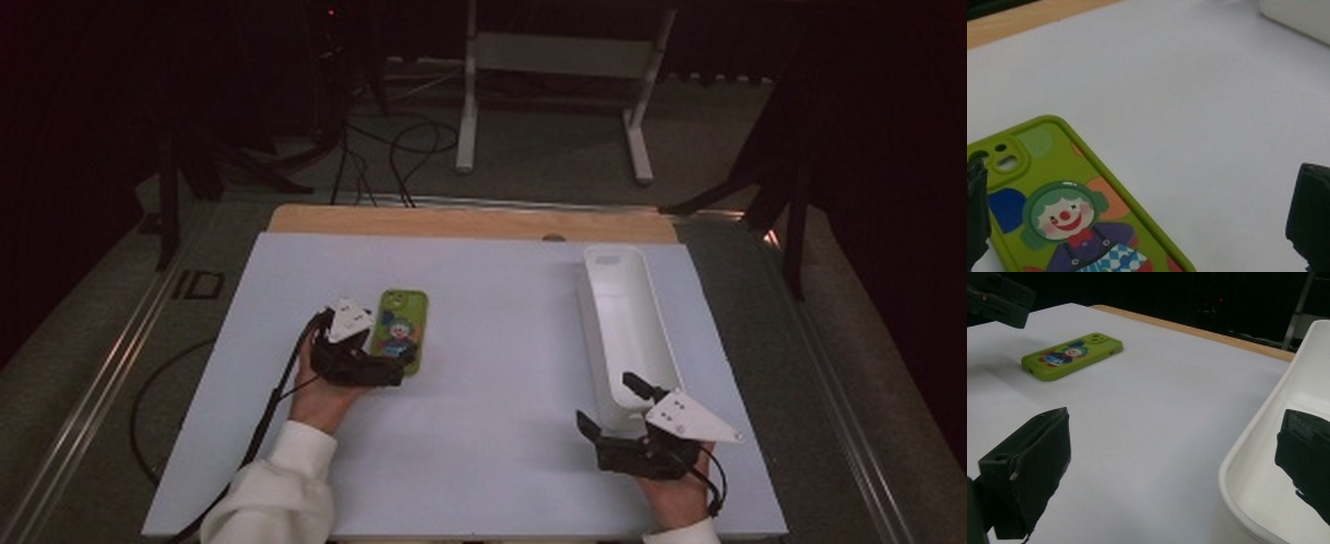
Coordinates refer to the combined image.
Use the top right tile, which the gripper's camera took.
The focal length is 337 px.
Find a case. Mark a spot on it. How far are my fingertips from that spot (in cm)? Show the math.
Where the fingertips would meet: pixel (1136, 188), depth ≈ 11.4 cm
Case: pixel (1078, 241), depth ≈ 16.8 cm
Ahead = object depth − fingertip depth = 16.8 − 11.4 = 5.4 cm
Right of the fingertips ≈ -2.4 cm
Down from the fingertips ≈ 3.1 cm
Total distance = √(ahead² + right² + down²) = √(5.4² + (-2.4)² + 3.1²) = 6.7 cm
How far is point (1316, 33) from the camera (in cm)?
31.1
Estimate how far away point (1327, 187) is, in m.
0.078
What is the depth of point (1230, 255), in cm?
17.5
